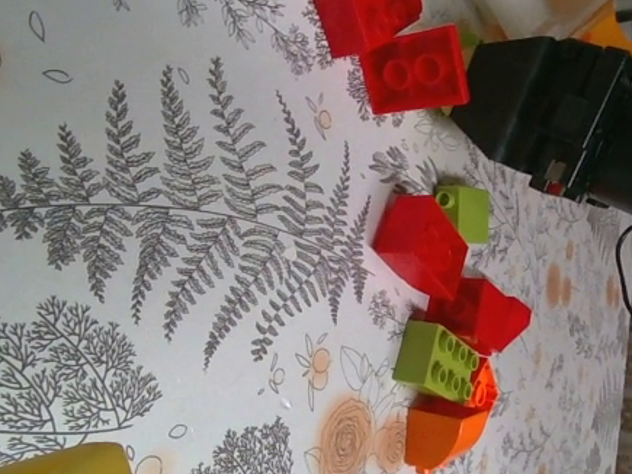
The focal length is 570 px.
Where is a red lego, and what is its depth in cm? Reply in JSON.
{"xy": [368, 2], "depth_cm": 22.5}
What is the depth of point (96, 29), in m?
0.153
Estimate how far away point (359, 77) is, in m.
0.253
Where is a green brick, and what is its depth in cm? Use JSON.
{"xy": [439, 364], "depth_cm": 27.9}
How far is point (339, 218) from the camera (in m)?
0.244
